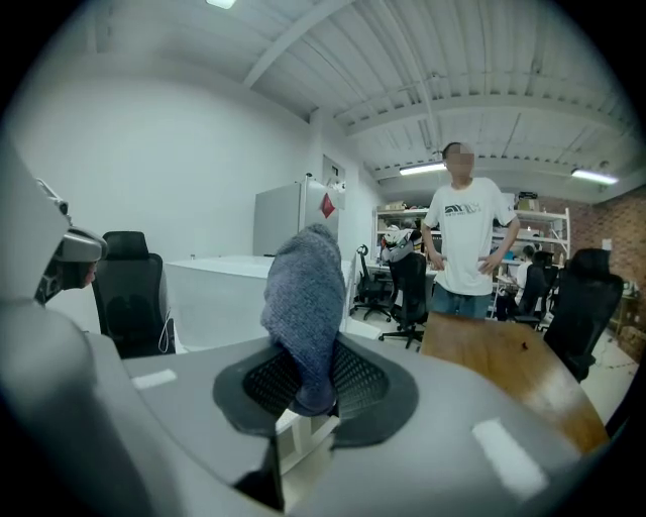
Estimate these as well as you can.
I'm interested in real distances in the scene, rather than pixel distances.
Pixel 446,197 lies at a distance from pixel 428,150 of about 2.32 meters.
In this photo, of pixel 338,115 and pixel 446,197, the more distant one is pixel 338,115.
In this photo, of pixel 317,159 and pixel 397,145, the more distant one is pixel 397,145.
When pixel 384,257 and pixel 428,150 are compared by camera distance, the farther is pixel 428,150.
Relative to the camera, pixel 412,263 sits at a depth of 1.26 meters.
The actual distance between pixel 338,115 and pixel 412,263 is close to 2.13 meters.
